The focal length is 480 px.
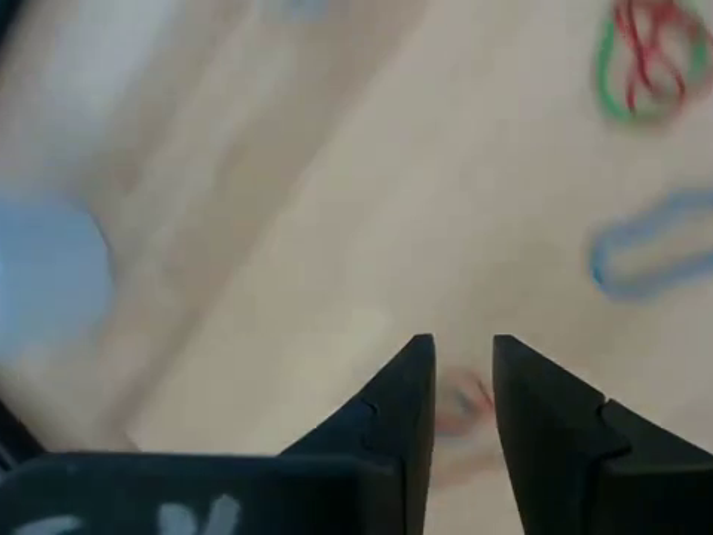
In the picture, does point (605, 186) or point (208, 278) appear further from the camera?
point (208, 278)

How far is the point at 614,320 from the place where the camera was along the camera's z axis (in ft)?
0.76

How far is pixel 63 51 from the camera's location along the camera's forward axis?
0.35 meters

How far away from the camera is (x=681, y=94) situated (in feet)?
0.72

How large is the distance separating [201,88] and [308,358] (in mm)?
180

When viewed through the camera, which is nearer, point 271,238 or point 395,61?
point 395,61

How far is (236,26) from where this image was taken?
0.985 ft

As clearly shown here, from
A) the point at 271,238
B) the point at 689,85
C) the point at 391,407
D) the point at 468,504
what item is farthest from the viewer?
the point at 271,238

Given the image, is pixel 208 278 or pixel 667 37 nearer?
pixel 667 37

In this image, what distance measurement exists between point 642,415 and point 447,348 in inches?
4.10

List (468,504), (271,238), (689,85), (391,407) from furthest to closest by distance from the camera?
1. (271,238)
2. (468,504)
3. (689,85)
4. (391,407)

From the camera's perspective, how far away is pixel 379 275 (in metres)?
0.27

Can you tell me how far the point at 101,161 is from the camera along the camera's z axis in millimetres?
338

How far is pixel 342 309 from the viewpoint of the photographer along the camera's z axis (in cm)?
28.2

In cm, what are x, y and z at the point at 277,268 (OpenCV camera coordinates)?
(-4.7, 0.1, 29.6)

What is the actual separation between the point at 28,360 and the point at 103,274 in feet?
0.31

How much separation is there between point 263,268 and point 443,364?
0.12m

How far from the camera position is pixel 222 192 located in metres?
0.31

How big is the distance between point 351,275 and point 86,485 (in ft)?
0.80

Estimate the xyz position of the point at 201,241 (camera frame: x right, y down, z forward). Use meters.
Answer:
(-0.097, -0.016, 0.313)

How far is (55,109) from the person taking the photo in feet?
1.15

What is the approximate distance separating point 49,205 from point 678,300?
37.2 cm

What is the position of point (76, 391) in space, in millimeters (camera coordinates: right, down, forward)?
(-193, 86, 351)
